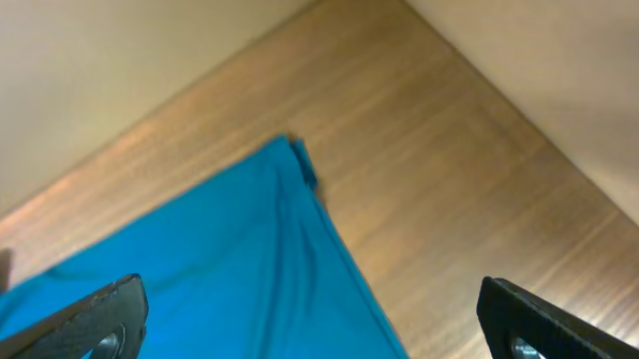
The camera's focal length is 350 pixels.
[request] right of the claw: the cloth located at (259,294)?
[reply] No.
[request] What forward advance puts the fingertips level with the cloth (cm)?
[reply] 26.1
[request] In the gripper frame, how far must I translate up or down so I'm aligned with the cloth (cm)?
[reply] down 26.2
